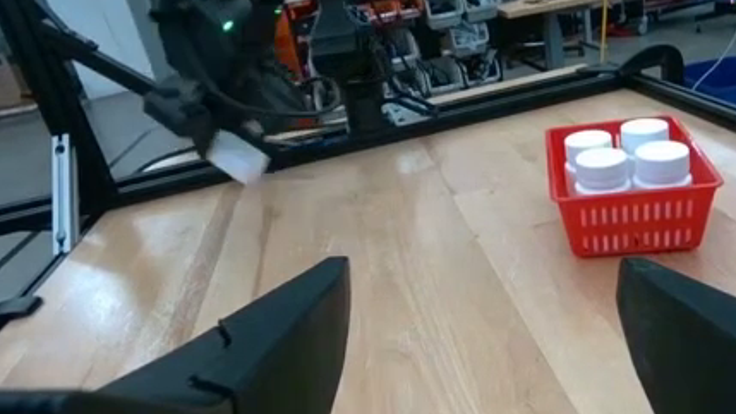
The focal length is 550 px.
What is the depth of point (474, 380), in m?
0.32
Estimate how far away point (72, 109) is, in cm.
66.8
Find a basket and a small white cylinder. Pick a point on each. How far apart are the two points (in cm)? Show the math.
Basket: at (637, 222), depth ≈ 39.3 cm
Small white cylinder: at (649, 129), depth ≈ 43.0 cm
Gap in the image plane ≈ 7.4 cm
Depth gap = 43.0 - 39.3 = 3.7 cm
Distance = √(gap in the image plane² + depth gap²) = √(7.4² + 3.7²) = 8.3 cm
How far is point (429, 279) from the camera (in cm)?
42.8
